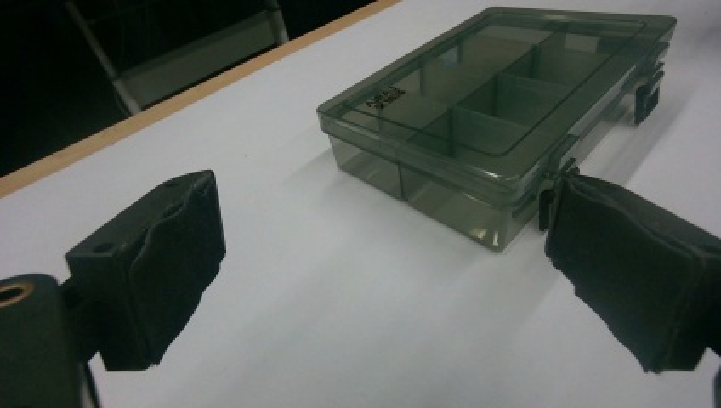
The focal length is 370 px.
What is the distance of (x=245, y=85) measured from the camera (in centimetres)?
39.8

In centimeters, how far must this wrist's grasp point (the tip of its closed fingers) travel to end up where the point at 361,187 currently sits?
13.5

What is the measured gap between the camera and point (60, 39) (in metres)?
1.29

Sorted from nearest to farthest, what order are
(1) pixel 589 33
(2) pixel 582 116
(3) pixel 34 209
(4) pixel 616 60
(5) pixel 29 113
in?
(2) pixel 582 116, (4) pixel 616 60, (1) pixel 589 33, (3) pixel 34 209, (5) pixel 29 113

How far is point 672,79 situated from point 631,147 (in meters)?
0.10

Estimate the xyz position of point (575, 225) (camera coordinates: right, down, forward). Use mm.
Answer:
(50, 5, 85)

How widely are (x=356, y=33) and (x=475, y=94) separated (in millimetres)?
292

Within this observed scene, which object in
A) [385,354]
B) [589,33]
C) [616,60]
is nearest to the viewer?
[385,354]

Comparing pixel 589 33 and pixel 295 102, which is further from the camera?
pixel 295 102

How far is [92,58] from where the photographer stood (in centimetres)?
136.9

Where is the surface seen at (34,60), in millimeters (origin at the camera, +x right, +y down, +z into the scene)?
(-1133, -501, 1277)

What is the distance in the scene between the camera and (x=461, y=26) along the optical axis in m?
0.30

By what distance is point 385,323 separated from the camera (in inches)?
6.63

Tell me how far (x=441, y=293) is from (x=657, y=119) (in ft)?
0.65

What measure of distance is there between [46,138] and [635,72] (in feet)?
5.74

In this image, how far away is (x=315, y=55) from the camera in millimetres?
433

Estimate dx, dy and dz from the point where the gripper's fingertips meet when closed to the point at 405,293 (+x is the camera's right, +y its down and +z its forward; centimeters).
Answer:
(1.7, 4.8, 7.1)

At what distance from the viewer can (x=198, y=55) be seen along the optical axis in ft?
5.30

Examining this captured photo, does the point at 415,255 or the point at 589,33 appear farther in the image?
the point at 589,33

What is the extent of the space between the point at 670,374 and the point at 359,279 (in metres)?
0.13

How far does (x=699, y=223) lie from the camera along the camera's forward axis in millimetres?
179

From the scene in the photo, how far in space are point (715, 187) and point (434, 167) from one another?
0.501ft

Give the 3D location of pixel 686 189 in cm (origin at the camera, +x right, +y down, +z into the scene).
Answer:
(17.5, -0.8, 19.7)

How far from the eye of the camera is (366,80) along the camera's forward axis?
0.842 feet

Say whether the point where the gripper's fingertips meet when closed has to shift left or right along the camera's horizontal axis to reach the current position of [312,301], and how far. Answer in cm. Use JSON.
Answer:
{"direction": "left", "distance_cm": 2.9}

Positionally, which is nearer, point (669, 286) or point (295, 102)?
point (669, 286)

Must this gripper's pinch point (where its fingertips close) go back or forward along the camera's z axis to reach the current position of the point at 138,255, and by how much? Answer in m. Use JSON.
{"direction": "back", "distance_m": 0.043}
